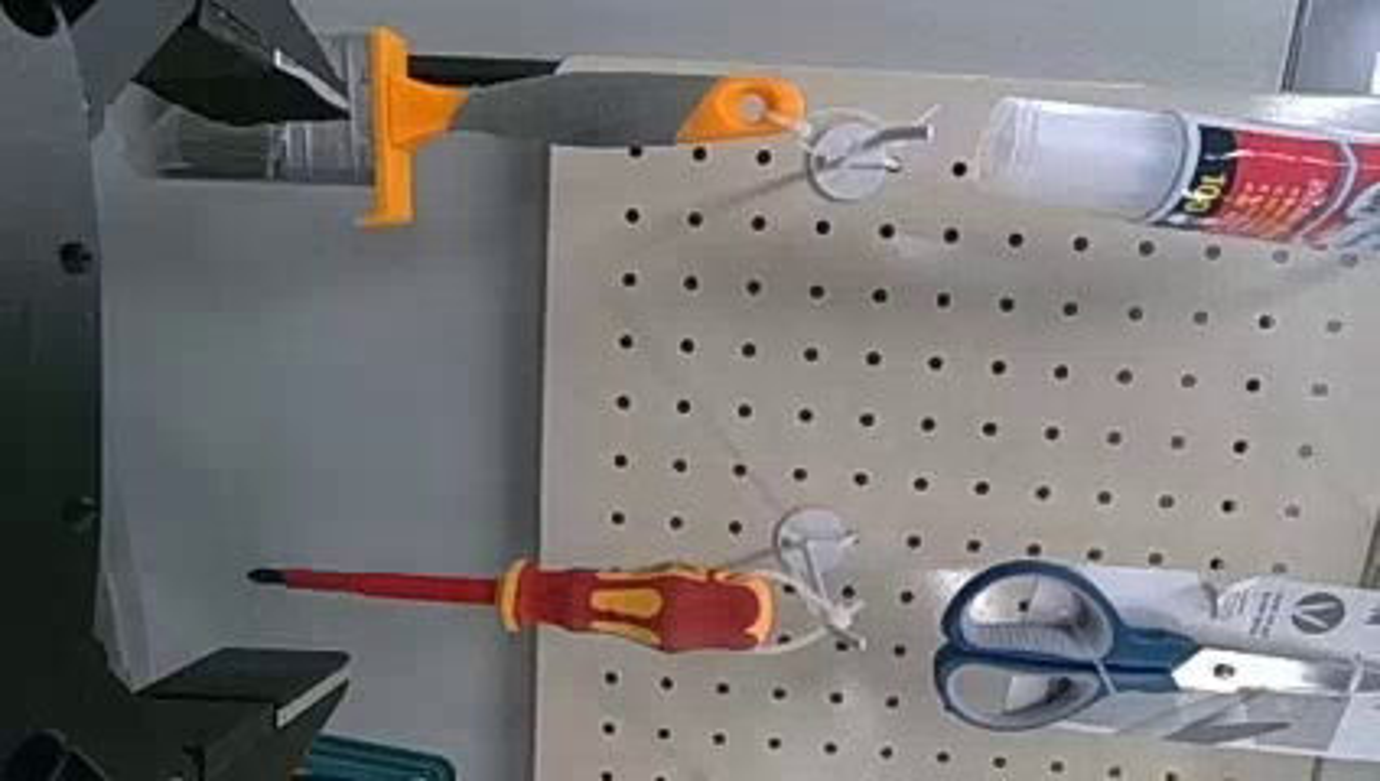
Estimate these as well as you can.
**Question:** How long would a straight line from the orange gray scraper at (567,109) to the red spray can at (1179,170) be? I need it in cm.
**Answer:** 19.9

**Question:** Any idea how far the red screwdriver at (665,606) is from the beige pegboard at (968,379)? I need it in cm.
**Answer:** 18.0

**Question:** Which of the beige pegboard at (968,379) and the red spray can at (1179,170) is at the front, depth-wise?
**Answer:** red spray can

